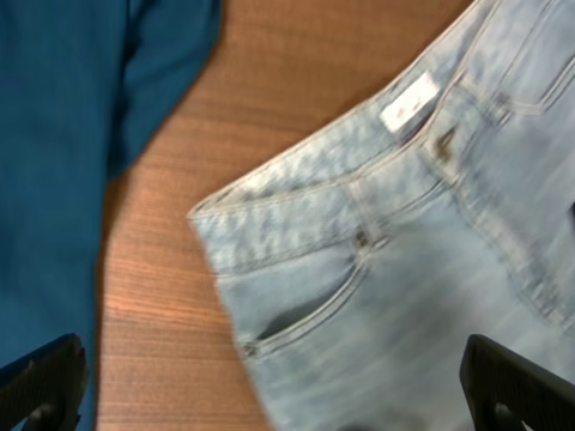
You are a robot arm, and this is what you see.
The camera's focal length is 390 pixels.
Along the tool's up/down axis, how far is the blue shirt seen at (41, 83) from the gripper's pointing line? I need it in millimetres. Answer: up: 45 millimeters
tcp to the blue shirt seen at (41, 83) along the approach axis, how far
I need it in millimetres. Answer: ~149 millimeters
Could you work out how far sideways the hand needs to shift to line up with the blue shirt seen at (41, 83)? I need it in millimetres. Answer: left: 128 millimeters
